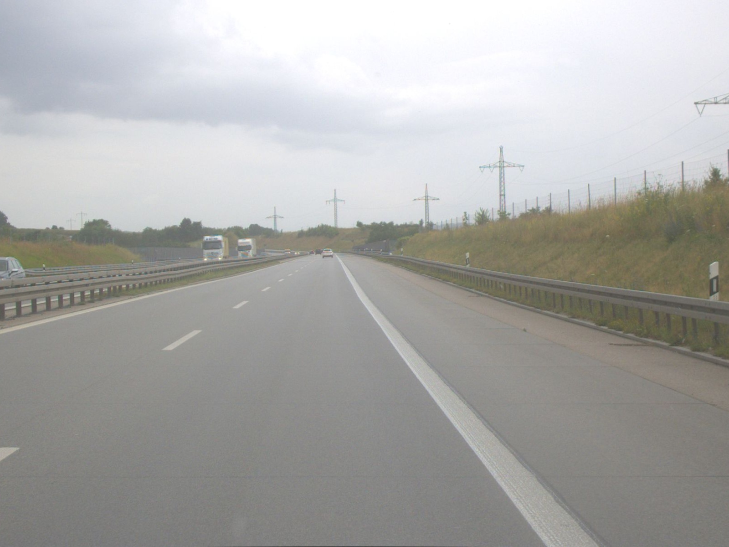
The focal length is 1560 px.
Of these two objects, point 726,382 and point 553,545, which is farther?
point 726,382

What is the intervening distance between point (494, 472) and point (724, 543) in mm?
2773

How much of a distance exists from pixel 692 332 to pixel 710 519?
17.3 m

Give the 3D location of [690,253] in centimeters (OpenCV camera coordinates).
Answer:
(753, -47, 3626)

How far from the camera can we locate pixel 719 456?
11738 millimetres

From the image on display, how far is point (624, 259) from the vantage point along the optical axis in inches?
1656

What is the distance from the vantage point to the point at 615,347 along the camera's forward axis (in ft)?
81.3

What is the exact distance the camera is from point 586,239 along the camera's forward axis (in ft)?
182

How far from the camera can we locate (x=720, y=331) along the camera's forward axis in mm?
24797

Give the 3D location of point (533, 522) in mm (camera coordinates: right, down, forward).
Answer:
(951, 1391, 8805)

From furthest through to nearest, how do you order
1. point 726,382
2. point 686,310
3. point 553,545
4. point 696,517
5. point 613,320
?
point 613,320 > point 686,310 > point 726,382 > point 696,517 > point 553,545

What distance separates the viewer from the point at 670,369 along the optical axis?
2022 centimetres

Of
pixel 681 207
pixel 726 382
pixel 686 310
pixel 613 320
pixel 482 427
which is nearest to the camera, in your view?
pixel 482 427

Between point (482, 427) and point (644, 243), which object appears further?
point (644, 243)

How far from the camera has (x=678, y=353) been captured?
23.3 m

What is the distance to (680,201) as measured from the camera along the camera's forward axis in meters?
42.7

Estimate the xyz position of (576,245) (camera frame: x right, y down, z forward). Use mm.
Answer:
(7606, -1014, 56204)

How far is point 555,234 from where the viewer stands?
64.5m

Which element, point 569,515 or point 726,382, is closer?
point 569,515

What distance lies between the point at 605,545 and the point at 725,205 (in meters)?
29.1

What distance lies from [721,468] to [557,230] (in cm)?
5358

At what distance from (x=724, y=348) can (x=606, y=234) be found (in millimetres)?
29288

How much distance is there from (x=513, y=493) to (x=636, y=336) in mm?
18414
